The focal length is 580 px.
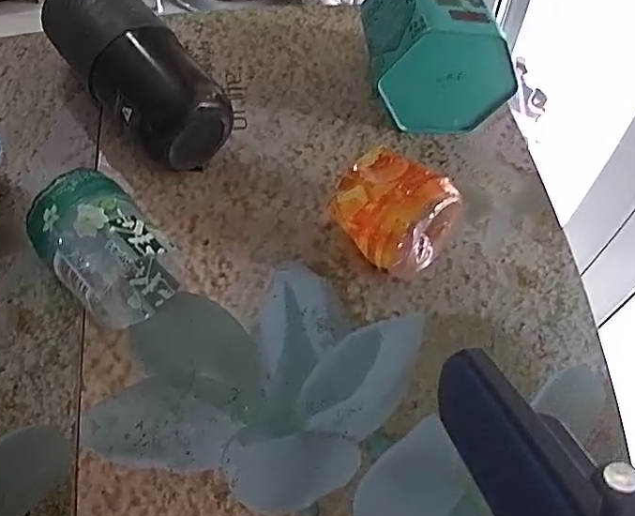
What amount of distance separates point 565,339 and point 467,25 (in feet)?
0.697

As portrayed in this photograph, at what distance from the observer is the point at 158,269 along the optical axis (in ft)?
0.996

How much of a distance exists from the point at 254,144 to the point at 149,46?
10.4cm

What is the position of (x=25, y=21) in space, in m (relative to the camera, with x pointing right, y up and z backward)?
(-0.930, 0.765, -1.580)

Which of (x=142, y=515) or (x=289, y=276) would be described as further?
(x=289, y=276)

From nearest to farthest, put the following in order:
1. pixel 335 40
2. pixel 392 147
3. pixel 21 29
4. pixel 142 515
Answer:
pixel 142 515
pixel 392 147
pixel 335 40
pixel 21 29

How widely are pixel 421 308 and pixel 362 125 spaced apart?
152 millimetres

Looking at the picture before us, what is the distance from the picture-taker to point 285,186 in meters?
0.394

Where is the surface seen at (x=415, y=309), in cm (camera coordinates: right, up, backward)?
(6.1, -3.2, -35.7)

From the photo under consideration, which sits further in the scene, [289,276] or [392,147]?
[392,147]

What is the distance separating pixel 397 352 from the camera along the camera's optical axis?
1.121ft

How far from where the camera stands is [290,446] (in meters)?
0.308

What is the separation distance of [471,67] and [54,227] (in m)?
0.289

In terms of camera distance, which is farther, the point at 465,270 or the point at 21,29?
the point at 21,29

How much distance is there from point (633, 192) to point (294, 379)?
2.023ft

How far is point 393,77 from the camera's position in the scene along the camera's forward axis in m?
0.378

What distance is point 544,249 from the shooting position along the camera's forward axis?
38.9 centimetres

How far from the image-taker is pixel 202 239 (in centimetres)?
36.7

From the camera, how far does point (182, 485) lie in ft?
0.949

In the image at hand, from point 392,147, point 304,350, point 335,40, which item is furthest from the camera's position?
point 335,40

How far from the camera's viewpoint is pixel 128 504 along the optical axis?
280 mm

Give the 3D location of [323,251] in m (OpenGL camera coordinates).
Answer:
(0.004, 0.004, -0.371)

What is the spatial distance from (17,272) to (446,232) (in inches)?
10.82
